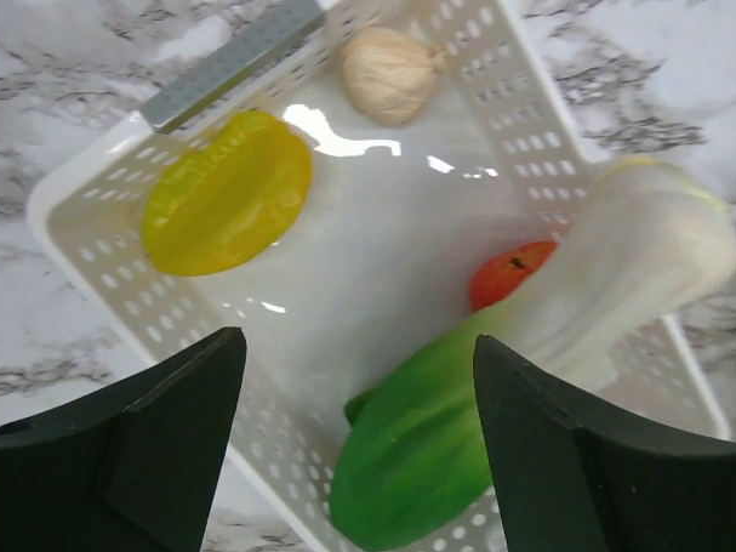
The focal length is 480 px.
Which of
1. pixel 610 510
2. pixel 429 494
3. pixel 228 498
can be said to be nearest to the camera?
pixel 610 510

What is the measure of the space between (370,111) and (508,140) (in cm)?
7.6

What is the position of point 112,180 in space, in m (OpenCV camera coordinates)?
(-0.105, -0.039, 0.197)

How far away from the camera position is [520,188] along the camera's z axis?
0.274 metres

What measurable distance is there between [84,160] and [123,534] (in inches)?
6.01

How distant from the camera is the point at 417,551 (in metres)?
0.334

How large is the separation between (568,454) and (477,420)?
0.467ft

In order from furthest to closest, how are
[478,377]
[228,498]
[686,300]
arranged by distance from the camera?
[228,498]
[686,300]
[478,377]

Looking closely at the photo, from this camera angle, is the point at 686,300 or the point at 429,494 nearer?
the point at 686,300

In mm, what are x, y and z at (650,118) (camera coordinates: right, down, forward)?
(172, -96, 286)

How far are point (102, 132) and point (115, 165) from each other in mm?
89

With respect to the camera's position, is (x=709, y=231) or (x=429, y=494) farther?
(x=429, y=494)

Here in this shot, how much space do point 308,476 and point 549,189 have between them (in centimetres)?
20.1

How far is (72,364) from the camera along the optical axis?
0.927 ft

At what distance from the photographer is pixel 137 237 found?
24.1 centimetres

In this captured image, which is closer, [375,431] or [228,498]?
[375,431]

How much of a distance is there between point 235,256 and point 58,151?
4.68 inches

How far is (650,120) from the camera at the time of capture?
0.286 meters

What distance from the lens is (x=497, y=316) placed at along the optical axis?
20.9cm

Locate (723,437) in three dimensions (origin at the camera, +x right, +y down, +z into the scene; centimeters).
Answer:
(18.6, 8.4, 24.1)

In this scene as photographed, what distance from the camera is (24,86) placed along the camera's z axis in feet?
0.820

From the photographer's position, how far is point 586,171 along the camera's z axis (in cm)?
20.3

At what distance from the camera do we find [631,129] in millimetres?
286
